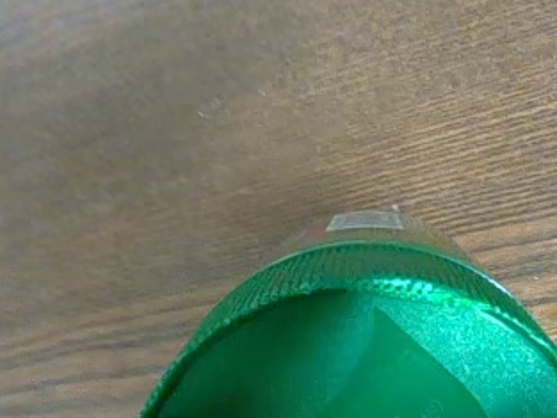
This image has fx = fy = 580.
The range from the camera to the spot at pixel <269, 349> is 7.5 centimeters.
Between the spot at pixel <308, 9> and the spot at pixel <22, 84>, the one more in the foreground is the spot at pixel <308, 9>.
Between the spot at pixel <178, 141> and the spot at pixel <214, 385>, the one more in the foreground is the spot at pixel <214, 385>.
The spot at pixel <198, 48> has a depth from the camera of 26.2 centimeters.
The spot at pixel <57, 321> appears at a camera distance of 25.4 centimeters.
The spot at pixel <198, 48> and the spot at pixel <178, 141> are 4.3 centimeters apart.
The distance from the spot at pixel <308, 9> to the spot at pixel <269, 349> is 19.6 centimeters.
